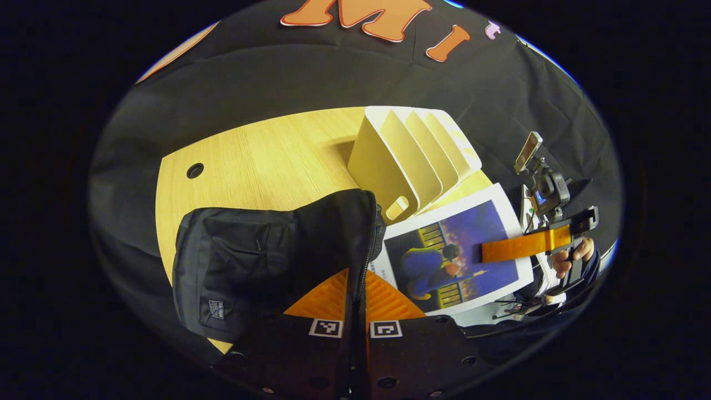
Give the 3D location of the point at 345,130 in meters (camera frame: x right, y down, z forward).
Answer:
(-0.023, -0.271, 0.534)

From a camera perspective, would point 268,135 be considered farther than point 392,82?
No

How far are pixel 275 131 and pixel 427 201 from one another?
1.572 ft

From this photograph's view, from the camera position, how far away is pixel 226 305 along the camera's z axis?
0.191m

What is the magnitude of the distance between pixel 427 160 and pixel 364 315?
13.18 inches

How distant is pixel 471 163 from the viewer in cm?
40.0

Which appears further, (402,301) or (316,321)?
(402,301)

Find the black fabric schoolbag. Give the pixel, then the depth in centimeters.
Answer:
(250, 261), 24.9 centimeters

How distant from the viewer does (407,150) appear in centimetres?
36.1

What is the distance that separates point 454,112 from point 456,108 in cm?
3.8

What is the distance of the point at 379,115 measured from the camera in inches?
13.90

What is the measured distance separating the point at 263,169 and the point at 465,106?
1019 mm

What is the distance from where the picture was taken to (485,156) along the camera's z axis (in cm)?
93.4

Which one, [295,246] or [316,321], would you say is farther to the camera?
[295,246]

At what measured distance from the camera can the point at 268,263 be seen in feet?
0.847

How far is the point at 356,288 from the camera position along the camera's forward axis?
0.352ft

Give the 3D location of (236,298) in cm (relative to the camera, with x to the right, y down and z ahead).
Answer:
(-19.1, 17.8, 20.8)

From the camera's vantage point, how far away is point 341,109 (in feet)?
1.956
